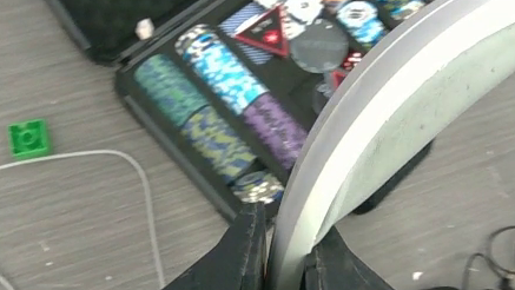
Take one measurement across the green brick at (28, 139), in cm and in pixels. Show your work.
True size ≈ 3.5 cm
Edge pixels: (10, 143), (47, 136)
Apparent size = √((47 - 10)² + (143 - 136)²) = 38 px
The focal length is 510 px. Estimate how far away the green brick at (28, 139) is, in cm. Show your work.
Depth = focal length × true size / apparent size = 510 × 3.5 / 38 = 47.0 cm
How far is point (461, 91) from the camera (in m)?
0.126
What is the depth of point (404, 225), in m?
0.545
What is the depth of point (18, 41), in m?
0.528
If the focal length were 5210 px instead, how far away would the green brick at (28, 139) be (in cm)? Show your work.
Depth = focal length × true size / apparent size = 5210 × 3.5 / 38 = 479.9 cm
